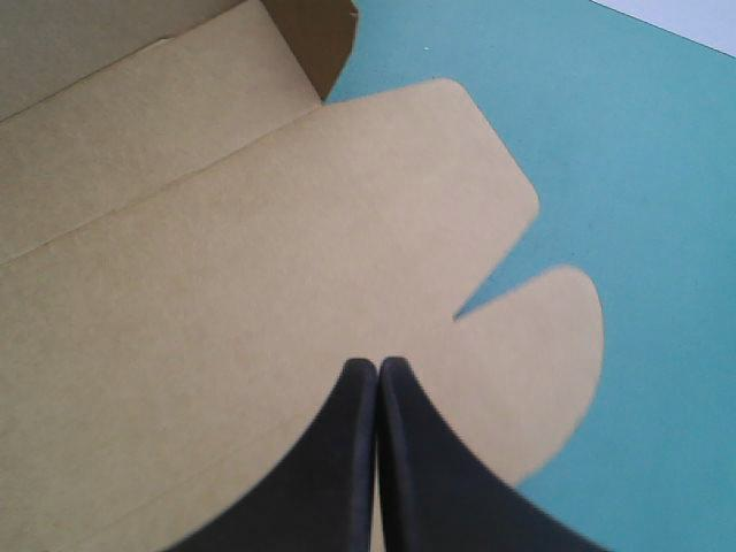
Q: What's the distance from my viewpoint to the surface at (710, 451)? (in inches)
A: 17.6 inches
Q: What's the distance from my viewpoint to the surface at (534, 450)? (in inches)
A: 16.4 inches
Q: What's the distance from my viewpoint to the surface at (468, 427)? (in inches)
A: 16.3 inches
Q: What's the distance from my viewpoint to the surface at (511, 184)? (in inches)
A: 20.7 inches
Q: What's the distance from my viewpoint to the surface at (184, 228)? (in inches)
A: 17.1 inches
